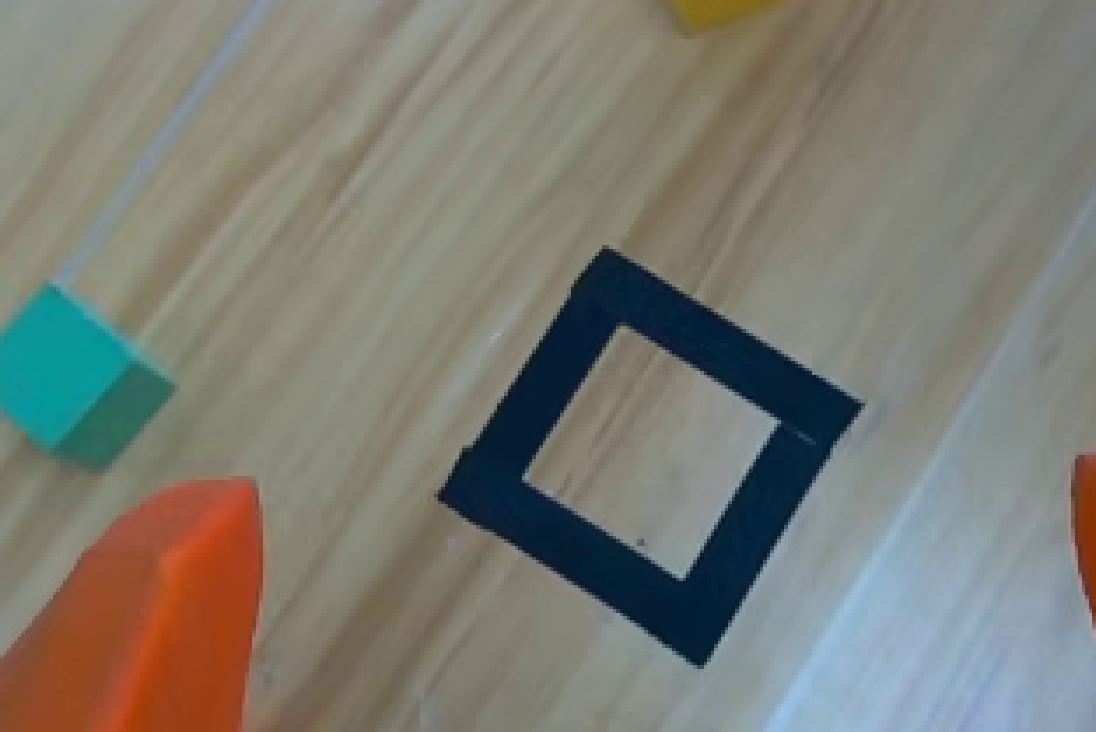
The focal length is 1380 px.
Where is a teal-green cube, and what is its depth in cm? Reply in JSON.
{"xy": [64, 376], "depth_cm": 42.8}
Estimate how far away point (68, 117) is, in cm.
48.9
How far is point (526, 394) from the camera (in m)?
0.461
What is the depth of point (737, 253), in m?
0.465
